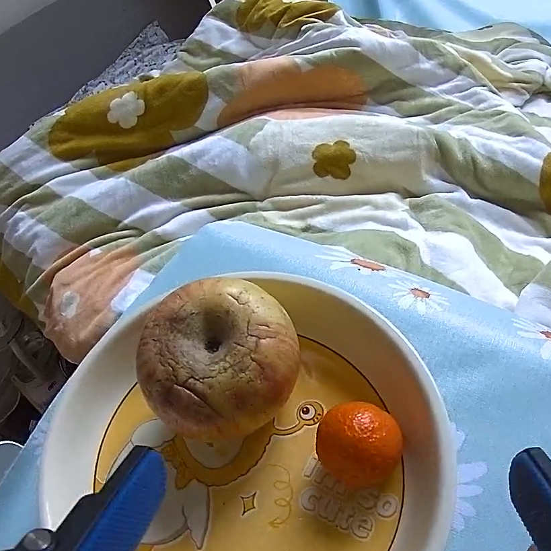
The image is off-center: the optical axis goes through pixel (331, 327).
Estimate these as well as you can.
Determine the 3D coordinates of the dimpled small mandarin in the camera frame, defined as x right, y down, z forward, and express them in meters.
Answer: [0.010, 0.042, 0.156]
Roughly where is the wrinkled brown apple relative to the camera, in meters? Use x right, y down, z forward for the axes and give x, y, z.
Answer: [-0.044, 0.012, 0.152]
